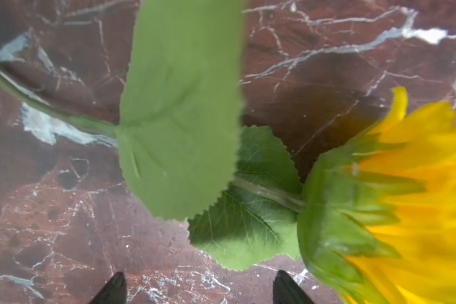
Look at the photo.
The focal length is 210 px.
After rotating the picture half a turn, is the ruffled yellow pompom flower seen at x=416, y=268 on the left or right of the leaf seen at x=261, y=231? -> left
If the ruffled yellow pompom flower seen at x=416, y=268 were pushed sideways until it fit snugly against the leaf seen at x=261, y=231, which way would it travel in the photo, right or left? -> left
